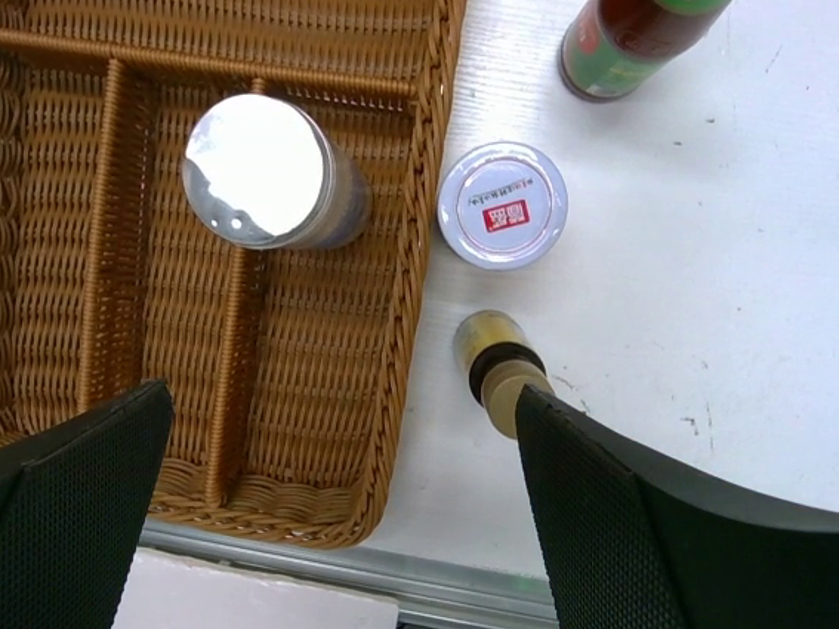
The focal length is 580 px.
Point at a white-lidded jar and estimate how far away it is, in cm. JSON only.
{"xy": [265, 178], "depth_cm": 22.0}
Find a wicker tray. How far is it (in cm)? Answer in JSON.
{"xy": [107, 289], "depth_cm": 35.3}
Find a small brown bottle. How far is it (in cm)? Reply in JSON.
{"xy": [499, 360], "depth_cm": 26.5}
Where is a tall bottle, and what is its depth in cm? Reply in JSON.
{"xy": [647, 15], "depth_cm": 23.6}
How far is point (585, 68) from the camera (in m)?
0.310
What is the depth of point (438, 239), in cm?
37.0
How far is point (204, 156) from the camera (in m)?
0.221
